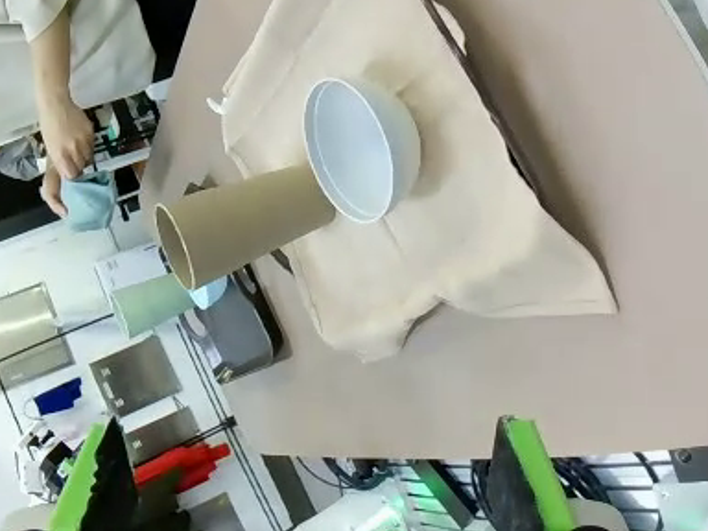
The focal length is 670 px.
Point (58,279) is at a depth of 4446 mm.
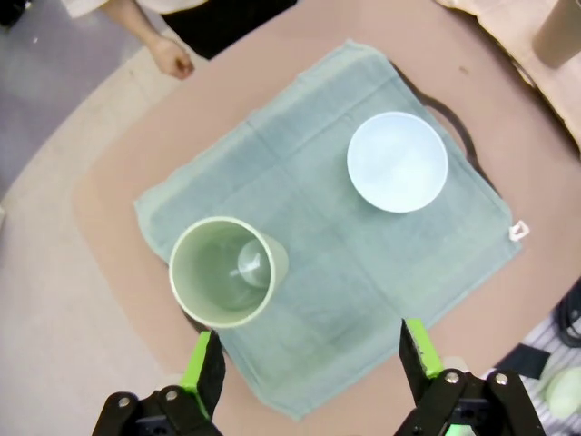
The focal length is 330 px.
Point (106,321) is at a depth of 1324 mm.
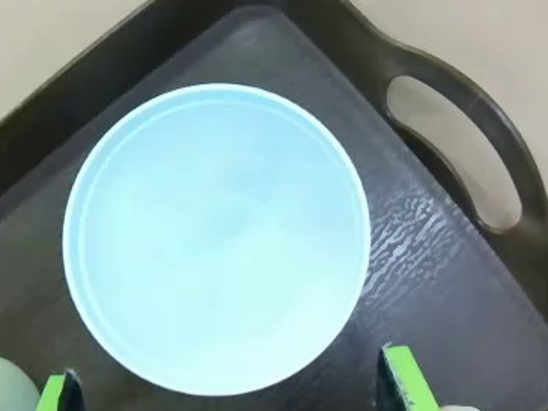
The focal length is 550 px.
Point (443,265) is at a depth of 237 mm.
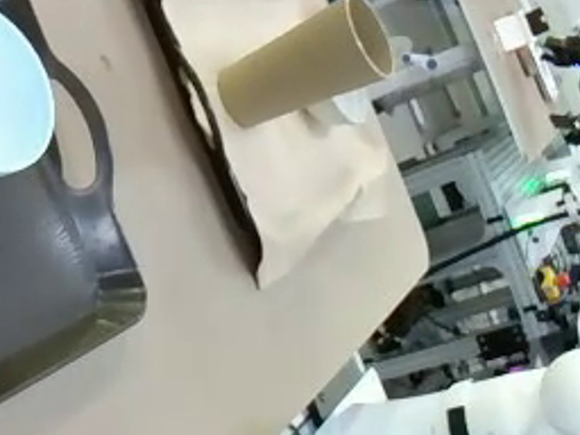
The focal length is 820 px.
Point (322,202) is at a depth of 872 mm.
